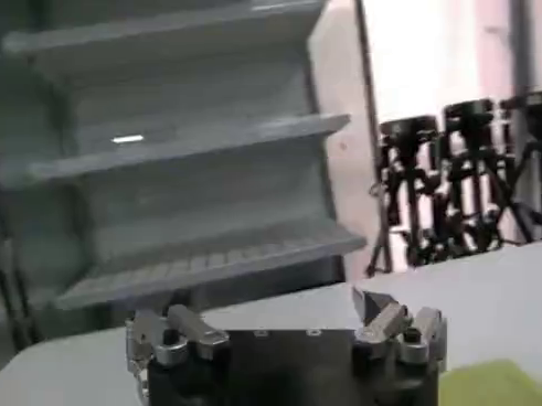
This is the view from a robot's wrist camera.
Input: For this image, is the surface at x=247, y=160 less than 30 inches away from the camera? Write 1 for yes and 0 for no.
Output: 0
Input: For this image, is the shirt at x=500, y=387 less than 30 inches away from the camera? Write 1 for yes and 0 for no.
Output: 1
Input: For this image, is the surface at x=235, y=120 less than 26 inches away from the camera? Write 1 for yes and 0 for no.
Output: 0
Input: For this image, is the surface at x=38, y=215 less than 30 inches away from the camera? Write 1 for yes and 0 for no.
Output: 0
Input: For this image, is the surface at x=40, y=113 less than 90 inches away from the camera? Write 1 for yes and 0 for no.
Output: 1
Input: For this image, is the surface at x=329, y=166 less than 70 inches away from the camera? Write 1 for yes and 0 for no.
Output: 1
